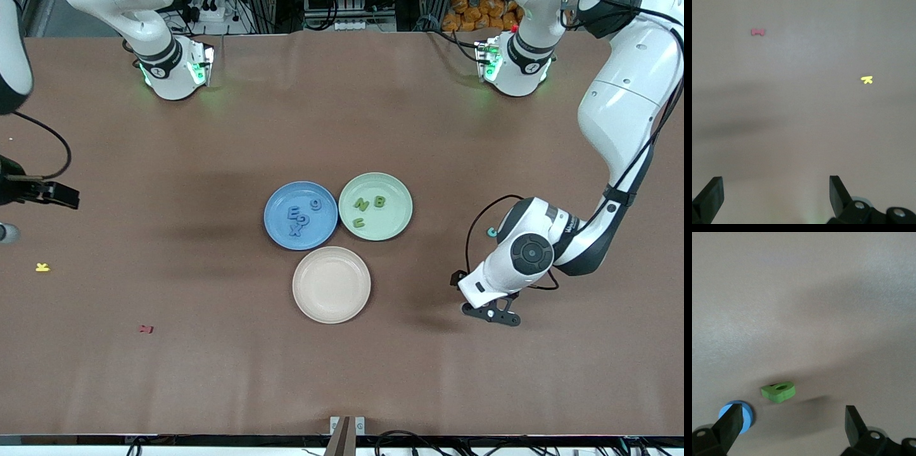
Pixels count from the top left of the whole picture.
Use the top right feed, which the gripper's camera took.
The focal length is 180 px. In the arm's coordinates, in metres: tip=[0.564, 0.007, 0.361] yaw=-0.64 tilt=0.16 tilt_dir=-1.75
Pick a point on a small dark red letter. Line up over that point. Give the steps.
Small dark red letter: pixel (758, 32)
Spot straight below the gripper: (773, 100)
Gap right in the picture ≈ -0.037 m
Gap up in the picture ≈ 0.183 m
Picture right, in the arm's axes = (cos(yaw), sin(yaw)) = (cos(-0.64), sin(-0.64)) = (0.802, -0.597)
Picture up, in the arm's axes = (-sin(yaw), cos(yaw)) = (0.597, 0.802)
Move = gap right * picture right + gap up * picture up = -0.037 * (0.802, -0.597) + 0.183 * (0.597, 0.802) = (0.080, 0.169) m
Goal = tip + move = (0.564, 0.007) + (0.080, 0.169) = (0.644, 0.176) m
Distance to move = sqrt(0.080^2 + 0.169^2) = 0.187 m
Already lined up (within 0.02 m)? 0.187 >= 0.02, so no
